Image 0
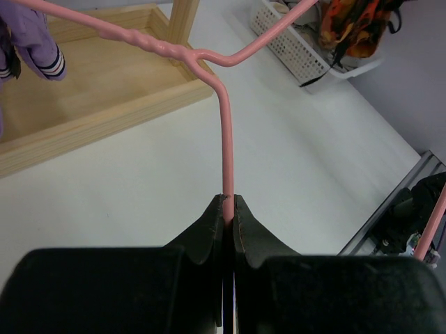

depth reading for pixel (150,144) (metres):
0.477
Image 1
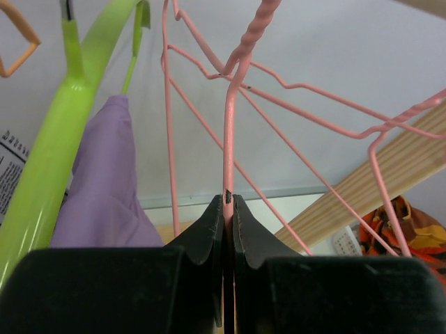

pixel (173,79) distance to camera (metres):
0.394
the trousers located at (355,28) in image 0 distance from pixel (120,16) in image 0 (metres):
0.474
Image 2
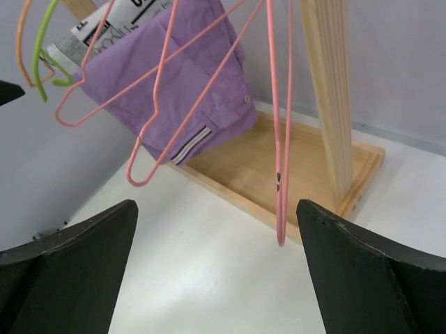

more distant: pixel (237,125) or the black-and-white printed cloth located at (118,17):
pixel (237,125)
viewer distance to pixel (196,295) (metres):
0.549
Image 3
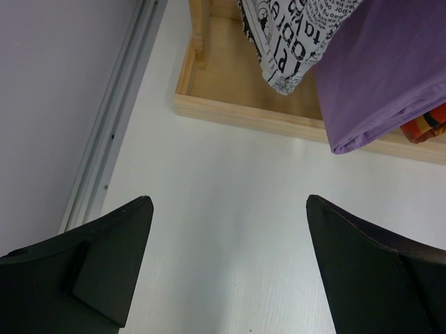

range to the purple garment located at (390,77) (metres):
0.246
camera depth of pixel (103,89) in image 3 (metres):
0.500
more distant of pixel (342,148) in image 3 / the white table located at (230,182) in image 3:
white table located at (230,182) in image 3
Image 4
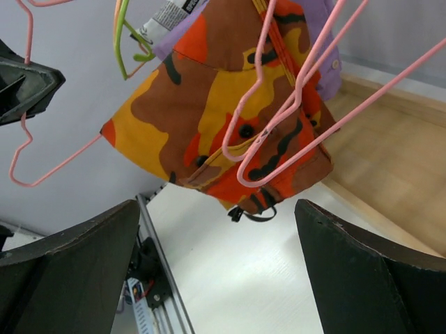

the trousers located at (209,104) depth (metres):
0.321
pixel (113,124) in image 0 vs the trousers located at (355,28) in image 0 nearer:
pixel (113,124) in image 0
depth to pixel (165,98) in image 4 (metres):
0.313
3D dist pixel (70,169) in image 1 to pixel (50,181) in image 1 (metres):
0.009
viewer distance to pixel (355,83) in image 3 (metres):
0.287
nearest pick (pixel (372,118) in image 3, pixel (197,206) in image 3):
pixel (372,118) in image 3
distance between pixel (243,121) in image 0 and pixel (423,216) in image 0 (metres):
0.388
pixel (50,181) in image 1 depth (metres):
0.076
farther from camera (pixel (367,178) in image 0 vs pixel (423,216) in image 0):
pixel (367,178) in image 0
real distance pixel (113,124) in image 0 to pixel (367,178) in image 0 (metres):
0.552
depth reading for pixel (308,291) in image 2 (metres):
0.479
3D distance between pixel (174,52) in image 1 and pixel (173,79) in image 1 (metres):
0.042
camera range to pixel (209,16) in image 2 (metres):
0.448
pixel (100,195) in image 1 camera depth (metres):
0.187
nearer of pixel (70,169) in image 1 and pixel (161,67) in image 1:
pixel (70,169) in image 1
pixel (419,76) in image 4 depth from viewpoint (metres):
0.581
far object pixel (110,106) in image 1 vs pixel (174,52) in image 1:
pixel (174,52) in image 1
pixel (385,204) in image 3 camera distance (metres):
0.457
